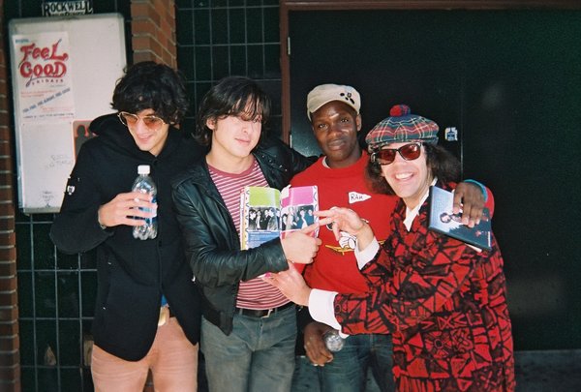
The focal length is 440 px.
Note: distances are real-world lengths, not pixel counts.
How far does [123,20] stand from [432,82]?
8.40 ft

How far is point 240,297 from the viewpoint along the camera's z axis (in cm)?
212

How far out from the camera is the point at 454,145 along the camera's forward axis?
3.87 metres

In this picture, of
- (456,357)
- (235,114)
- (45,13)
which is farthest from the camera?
(45,13)

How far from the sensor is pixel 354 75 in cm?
384

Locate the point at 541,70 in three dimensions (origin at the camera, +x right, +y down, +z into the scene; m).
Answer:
(2.21, -1.11, 3.88)

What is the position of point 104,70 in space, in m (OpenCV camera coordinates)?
(-1.41, -0.95, 3.34)

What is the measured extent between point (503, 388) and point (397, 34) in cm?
303

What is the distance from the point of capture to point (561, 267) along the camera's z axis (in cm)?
398

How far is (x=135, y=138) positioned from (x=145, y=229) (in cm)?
44

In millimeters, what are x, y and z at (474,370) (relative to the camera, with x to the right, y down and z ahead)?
(680, 642, 1627)

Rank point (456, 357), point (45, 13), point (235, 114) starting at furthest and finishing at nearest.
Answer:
1. point (45, 13)
2. point (235, 114)
3. point (456, 357)

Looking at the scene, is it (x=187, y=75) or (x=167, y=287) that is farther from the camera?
(x=187, y=75)

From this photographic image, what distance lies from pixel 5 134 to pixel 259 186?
247 centimetres

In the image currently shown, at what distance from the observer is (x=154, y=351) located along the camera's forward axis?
7.09ft

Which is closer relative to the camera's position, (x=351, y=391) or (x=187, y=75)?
(x=351, y=391)

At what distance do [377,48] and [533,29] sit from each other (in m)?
1.38

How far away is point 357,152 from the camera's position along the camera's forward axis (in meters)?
2.45

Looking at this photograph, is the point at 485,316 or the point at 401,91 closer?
the point at 485,316

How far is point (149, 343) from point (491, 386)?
58.5 inches

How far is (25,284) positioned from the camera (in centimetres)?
354

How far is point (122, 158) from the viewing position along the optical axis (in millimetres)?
2119

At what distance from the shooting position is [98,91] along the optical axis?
3.37 metres
